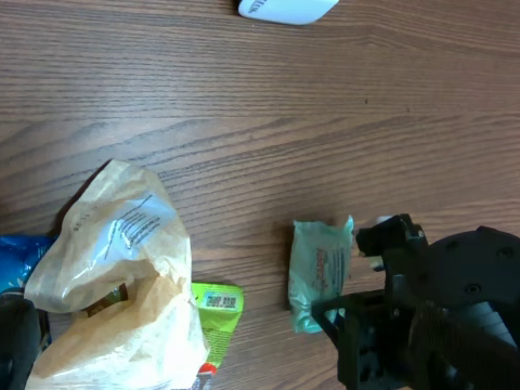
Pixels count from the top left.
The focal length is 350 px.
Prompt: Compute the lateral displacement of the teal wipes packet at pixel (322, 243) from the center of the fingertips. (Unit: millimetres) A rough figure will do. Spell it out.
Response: One hundred four millimetres right

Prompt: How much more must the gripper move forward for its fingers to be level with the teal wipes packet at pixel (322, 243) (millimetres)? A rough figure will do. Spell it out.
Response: Two hundred twenty-eight millimetres

